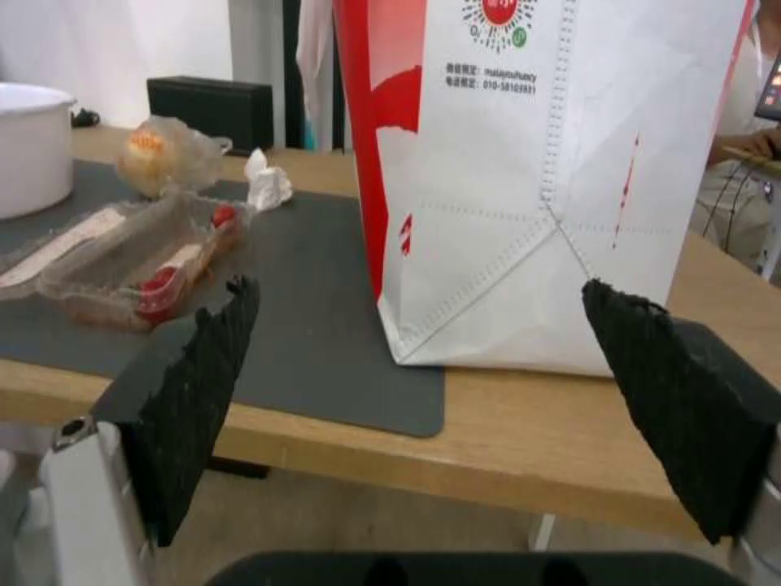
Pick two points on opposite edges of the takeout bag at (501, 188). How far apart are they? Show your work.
Real span ≈ 24.4 cm
Edge pixels: (359, 188), (698, 188)
Span in the image = 698 - 359 = 339 px
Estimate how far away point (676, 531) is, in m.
0.24
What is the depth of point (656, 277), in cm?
29.0
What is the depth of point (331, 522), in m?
1.14
